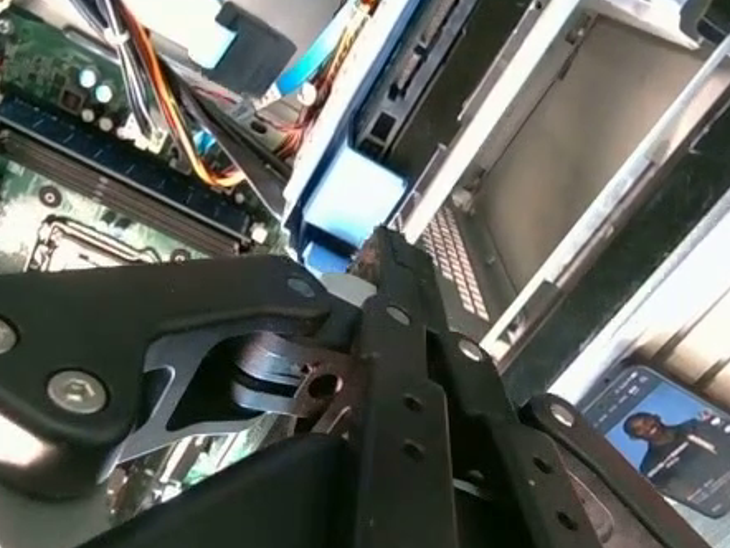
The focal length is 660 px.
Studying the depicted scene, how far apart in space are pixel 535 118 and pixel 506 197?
0.150 ft

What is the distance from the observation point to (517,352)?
0.207 meters

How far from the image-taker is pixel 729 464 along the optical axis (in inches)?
17.88

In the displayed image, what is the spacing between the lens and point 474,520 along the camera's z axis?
87mm

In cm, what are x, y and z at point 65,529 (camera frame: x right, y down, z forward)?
(-3.2, 2.7, 6.6)

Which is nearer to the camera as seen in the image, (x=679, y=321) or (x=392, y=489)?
(x=392, y=489)

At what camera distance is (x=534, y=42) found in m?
0.184

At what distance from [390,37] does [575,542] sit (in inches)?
5.91

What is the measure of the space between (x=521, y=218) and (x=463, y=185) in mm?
79

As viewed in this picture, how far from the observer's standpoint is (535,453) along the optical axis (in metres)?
0.096

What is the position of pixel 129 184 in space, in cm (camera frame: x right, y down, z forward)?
(-12.0, -4.6, 33.2)

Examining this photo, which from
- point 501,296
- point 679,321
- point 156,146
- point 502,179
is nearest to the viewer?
point 501,296

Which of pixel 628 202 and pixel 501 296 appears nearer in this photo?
pixel 628 202

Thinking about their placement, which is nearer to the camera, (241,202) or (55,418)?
(55,418)

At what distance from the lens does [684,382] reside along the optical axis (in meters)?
0.425

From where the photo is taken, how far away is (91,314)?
0.083 meters

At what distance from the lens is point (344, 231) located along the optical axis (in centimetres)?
20.6

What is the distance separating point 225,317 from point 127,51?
201 millimetres

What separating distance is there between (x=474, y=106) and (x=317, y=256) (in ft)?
0.211

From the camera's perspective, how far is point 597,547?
3.19 inches

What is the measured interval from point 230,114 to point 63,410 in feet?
0.780

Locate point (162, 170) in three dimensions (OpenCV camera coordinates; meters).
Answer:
(-0.102, -0.052, 0.329)

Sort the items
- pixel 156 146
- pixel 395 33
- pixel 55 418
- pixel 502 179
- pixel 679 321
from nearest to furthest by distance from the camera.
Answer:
pixel 55 418 < pixel 395 33 < pixel 156 146 < pixel 502 179 < pixel 679 321
